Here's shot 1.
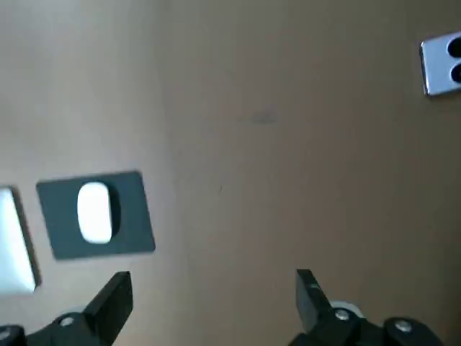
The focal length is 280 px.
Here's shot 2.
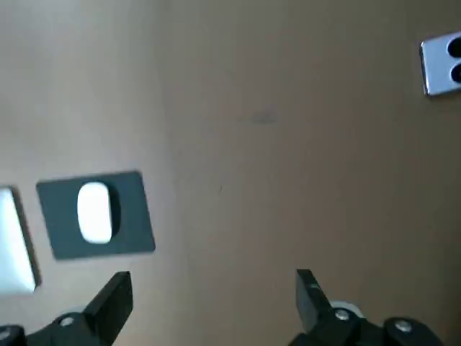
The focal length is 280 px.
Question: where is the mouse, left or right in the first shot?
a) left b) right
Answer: a

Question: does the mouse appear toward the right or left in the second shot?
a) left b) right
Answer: a

